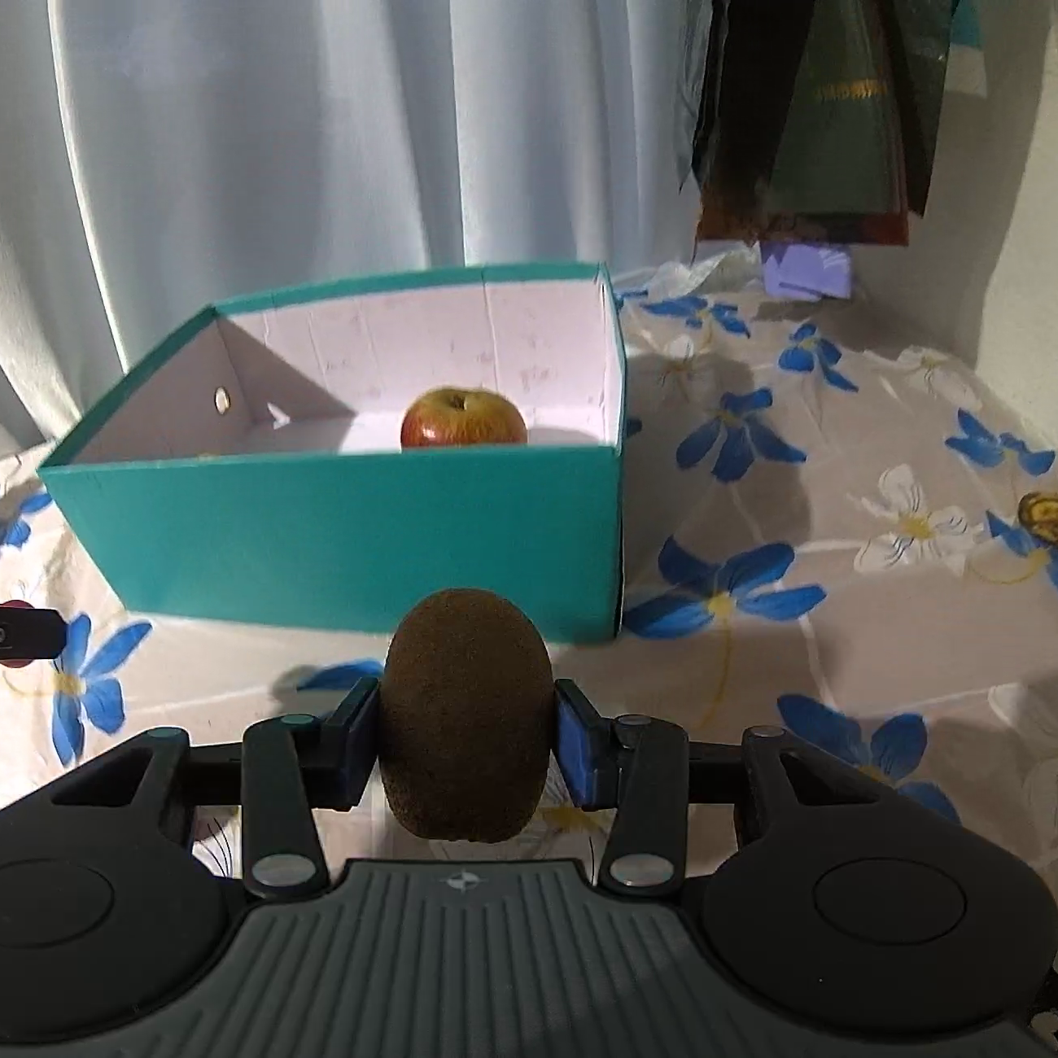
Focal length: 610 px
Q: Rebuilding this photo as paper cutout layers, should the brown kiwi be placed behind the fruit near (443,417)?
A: no
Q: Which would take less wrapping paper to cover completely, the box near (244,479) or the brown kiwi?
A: the brown kiwi
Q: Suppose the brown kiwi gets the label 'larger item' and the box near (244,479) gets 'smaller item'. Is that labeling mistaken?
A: yes
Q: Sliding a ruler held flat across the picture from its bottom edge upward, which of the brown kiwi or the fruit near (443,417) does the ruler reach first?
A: the brown kiwi
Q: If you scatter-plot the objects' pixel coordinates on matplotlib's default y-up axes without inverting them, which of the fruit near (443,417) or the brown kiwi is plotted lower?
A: the fruit
